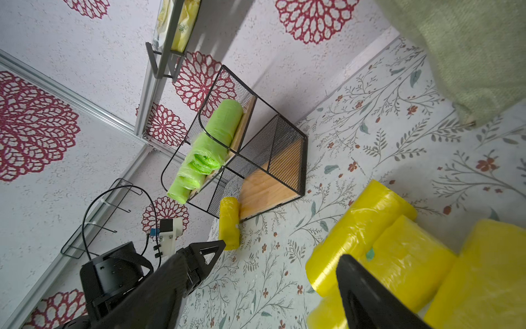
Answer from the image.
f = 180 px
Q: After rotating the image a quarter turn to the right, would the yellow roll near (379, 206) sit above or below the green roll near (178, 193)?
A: below
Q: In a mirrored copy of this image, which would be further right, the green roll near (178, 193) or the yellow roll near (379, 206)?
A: the green roll
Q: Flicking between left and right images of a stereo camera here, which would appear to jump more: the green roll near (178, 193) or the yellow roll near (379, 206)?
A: the yellow roll
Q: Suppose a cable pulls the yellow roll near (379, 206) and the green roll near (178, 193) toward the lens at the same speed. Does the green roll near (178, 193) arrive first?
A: no
